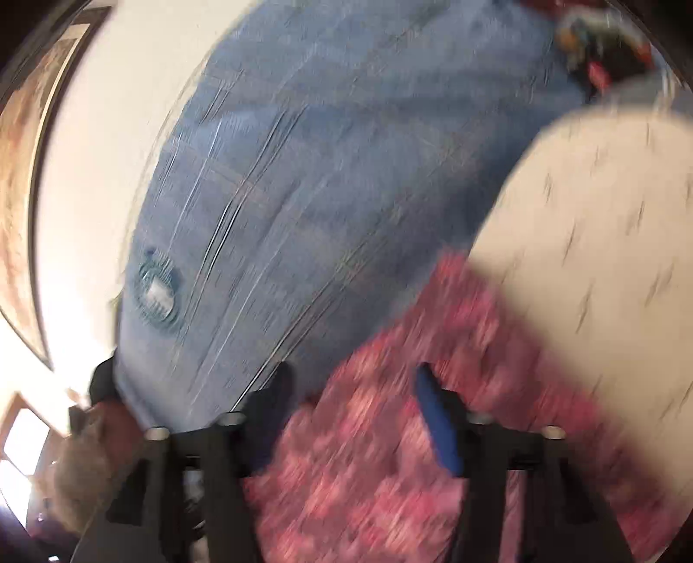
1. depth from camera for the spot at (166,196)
30.8 centimetres
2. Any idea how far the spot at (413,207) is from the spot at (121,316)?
57.0 centimetres
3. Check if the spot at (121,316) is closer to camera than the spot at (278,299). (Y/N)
N
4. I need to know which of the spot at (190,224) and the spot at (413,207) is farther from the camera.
the spot at (190,224)
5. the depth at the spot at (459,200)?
25.1 centimetres
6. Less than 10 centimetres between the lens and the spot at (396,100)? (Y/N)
N
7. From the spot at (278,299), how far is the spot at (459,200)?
23.8 centimetres
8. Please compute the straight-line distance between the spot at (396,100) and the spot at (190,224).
30.4 centimetres
